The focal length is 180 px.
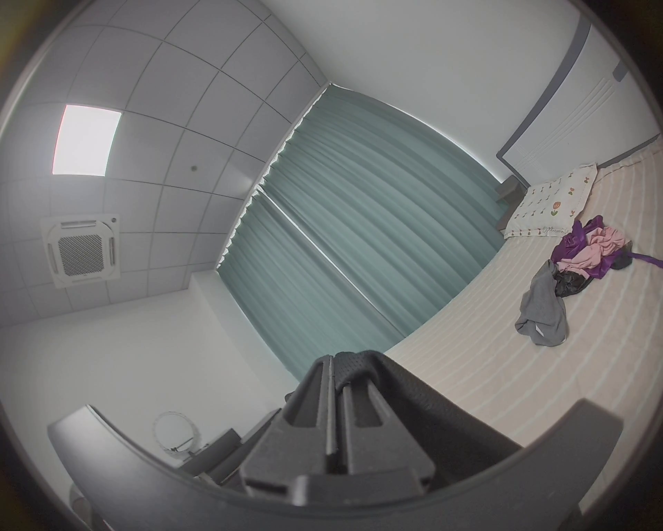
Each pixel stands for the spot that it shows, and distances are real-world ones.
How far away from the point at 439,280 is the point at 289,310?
5.714 feet

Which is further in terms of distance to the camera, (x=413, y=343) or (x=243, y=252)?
(x=243, y=252)

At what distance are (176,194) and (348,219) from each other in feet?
6.229

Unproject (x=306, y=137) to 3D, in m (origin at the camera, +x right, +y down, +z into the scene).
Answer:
(-0.303, -1.554, 1.877)

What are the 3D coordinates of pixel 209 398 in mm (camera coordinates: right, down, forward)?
(-1507, 1634, 1631)

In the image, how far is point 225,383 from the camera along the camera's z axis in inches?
74.36

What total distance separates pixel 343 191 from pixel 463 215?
118.2cm

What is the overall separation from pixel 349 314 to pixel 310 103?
2.604 metres

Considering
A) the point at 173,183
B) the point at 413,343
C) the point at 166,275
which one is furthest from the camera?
the point at 166,275

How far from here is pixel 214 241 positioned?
7.881 ft

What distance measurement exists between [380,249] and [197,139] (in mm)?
2102

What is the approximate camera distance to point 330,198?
1837mm

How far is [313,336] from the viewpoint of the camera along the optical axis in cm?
211.6

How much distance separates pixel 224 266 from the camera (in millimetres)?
2736

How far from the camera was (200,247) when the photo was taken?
2.254 m

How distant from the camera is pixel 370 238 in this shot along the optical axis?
1.711 meters

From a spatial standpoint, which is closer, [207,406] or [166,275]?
[207,406]

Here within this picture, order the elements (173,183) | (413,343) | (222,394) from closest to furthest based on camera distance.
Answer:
(413,343), (173,183), (222,394)

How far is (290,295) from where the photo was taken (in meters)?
2.181

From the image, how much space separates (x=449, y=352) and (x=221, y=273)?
10.618 feet

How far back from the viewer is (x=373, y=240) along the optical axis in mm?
1701

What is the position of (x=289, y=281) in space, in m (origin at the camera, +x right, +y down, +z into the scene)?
(-0.516, 0.190, 2.168)

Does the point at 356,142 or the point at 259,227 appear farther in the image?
the point at 259,227
